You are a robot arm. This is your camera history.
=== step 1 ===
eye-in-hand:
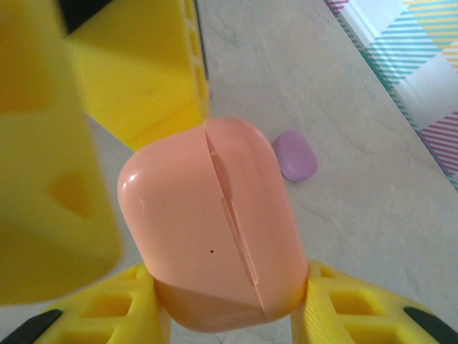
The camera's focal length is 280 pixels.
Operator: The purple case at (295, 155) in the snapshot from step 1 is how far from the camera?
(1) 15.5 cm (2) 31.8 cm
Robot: (2) 31.8 cm
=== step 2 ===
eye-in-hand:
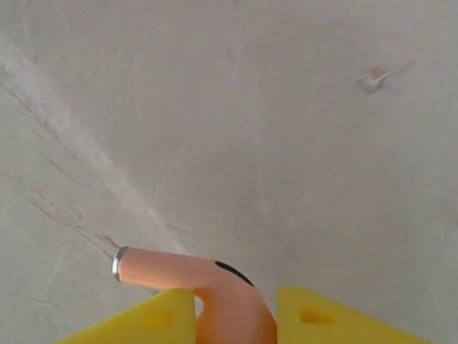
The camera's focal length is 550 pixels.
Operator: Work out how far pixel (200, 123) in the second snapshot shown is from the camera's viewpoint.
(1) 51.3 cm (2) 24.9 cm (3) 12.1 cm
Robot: (3) 12.1 cm
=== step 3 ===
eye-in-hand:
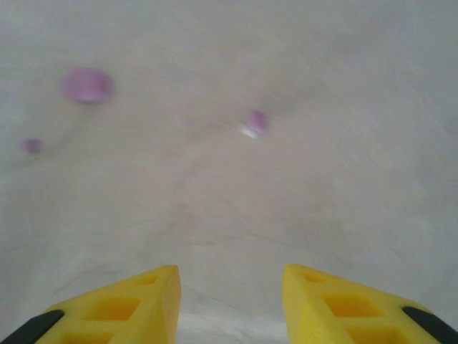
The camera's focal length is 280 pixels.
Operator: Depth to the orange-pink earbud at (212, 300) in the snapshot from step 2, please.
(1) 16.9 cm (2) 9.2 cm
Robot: (2) 9.2 cm
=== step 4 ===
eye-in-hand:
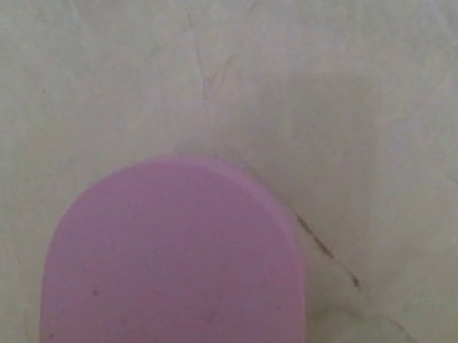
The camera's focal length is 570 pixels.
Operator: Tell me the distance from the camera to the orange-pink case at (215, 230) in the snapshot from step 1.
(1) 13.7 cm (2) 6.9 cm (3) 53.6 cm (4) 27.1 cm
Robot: (2) 6.9 cm
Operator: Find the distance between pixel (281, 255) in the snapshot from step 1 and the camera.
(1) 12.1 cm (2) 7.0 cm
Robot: (2) 7.0 cm
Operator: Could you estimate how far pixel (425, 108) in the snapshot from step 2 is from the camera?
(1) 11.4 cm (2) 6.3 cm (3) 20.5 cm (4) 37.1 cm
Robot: (1) 11.4 cm
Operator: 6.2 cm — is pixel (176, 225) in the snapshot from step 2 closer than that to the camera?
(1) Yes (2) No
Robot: (2) No
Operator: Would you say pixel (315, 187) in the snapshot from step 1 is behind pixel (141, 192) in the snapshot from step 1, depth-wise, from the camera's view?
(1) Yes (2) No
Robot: (1) Yes
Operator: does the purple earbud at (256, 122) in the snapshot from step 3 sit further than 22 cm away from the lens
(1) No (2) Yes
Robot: (2) Yes
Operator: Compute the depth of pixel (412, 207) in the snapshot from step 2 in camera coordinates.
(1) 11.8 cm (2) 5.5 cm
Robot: (1) 11.8 cm
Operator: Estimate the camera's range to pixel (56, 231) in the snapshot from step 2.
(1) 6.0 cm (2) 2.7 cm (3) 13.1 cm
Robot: (3) 13.1 cm
